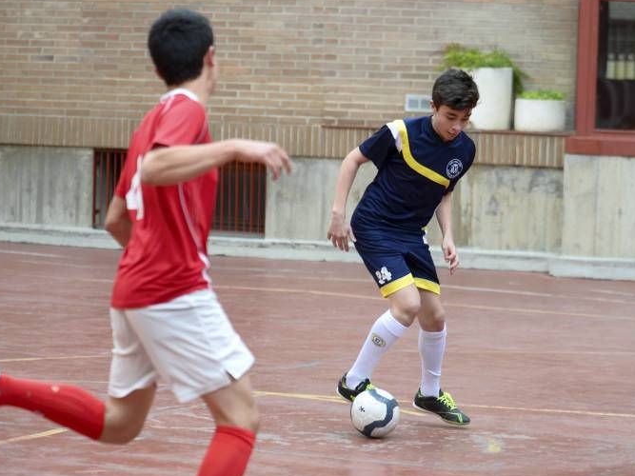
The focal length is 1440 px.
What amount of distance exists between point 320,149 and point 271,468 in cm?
1160

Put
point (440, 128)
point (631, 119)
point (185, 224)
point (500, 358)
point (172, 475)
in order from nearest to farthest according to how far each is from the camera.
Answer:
point (185, 224), point (172, 475), point (440, 128), point (500, 358), point (631, 119)

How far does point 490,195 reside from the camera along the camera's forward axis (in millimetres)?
17617

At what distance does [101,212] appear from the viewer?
19.5 metres

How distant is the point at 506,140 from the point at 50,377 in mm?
9444

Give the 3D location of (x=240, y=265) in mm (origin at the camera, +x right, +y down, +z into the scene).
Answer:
(-931, 327, 17372)

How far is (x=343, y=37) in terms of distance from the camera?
1813 centimetres

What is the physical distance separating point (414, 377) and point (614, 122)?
27.5 feet

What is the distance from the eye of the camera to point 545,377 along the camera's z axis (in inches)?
391

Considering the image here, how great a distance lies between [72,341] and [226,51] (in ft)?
26.9

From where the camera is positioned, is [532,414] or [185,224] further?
[532,414]

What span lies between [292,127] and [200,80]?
13.3m

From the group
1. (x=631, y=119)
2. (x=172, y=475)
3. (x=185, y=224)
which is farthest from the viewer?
(x=631, y=119)

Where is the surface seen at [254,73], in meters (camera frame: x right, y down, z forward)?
(-0.80, -2.10, 18.38)

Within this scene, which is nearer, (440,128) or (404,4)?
(440,128)

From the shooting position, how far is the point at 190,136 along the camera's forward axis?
4747mm

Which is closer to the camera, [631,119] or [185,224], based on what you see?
[185,224]

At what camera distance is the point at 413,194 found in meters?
8.06

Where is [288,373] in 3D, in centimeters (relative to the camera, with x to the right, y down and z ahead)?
(-19, 91, 963)

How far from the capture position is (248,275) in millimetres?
16186

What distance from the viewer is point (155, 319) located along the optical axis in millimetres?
4854

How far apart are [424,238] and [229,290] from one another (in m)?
6.56

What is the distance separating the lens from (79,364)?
977 cm
